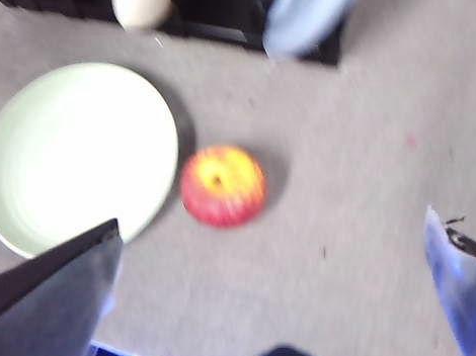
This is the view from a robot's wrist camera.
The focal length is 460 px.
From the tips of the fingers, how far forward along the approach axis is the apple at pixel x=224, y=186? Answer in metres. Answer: 0.22 m
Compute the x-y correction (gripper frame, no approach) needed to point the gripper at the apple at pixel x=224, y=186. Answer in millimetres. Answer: 43 mm left, 98 mm down
